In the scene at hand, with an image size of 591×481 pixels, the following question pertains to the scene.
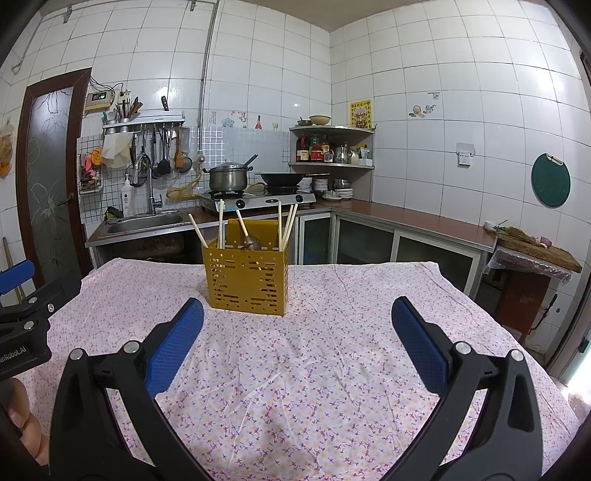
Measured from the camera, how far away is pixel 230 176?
130.0cm

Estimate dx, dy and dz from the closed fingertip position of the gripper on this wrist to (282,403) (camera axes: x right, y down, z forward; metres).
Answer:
(-0.017, 0.171, 0.099)

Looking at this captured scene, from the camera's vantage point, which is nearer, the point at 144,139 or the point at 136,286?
the point at 136,286

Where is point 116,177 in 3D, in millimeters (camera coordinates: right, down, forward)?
(-1217, -393, 1164)

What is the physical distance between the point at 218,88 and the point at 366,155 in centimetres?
136.2

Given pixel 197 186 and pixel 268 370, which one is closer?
pixel 268 370

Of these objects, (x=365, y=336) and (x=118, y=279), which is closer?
(x=365, y=336)

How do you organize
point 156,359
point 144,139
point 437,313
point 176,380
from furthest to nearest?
point 144,139 → point 437,313 → point 176,380 → point 156,359

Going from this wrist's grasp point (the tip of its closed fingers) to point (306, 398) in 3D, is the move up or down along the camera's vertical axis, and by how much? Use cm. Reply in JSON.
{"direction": "down", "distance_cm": 17.0}

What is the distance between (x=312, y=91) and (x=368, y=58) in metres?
0.672

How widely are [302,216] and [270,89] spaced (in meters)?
1.199

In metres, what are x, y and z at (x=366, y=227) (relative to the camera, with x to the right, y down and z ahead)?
(0.455, -0.051, 1.421)

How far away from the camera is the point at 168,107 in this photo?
49.28 inches

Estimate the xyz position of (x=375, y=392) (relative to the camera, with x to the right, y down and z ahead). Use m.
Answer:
(0.107, 0.208, 0.237)

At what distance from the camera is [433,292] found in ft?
1.553

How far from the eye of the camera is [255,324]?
38.5 cm

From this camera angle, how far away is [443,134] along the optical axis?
4.286 ft

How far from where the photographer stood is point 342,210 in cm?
152.6

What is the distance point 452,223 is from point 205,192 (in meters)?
1.763

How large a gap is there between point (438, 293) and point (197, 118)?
1739mm

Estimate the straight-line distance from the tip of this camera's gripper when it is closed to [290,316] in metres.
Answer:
0.310

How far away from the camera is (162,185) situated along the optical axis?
134.4 cm

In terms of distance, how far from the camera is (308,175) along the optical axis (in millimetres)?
1843

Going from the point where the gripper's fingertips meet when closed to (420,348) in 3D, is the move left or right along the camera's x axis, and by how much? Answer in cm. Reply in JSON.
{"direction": "right", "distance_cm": 4.6}

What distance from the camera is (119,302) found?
38.3cm

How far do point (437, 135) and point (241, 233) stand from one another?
5.428ft

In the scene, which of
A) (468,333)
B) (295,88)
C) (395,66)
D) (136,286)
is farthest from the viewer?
(295,88)
